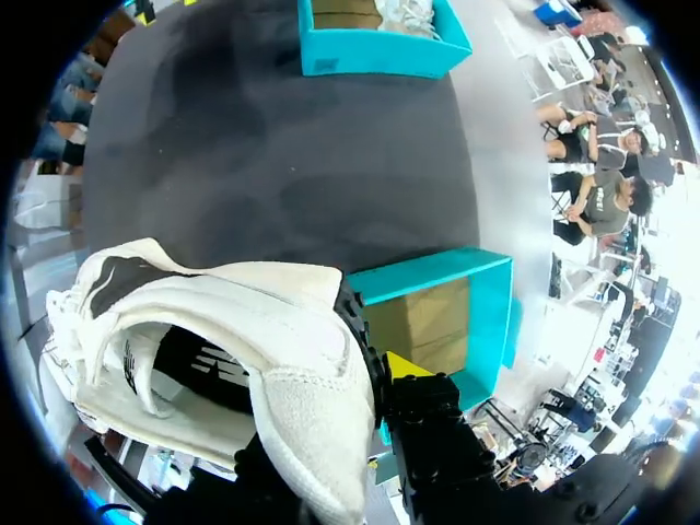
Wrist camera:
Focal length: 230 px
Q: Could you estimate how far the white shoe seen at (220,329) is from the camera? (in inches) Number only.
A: 2.4
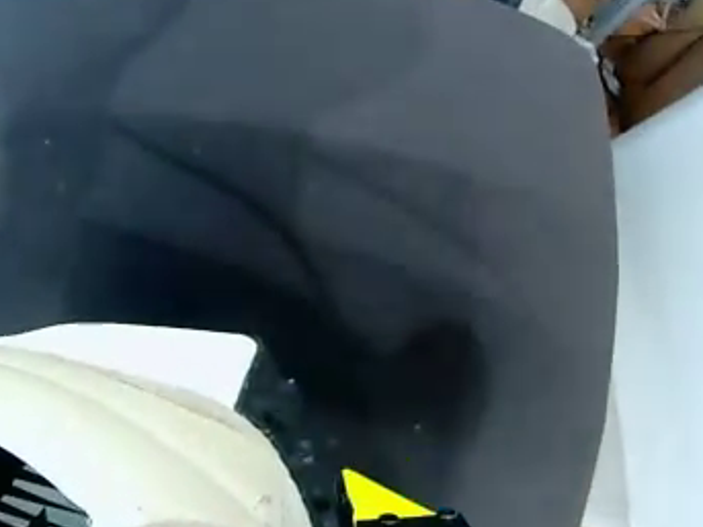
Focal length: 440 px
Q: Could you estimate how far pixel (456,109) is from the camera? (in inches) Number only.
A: 18.0
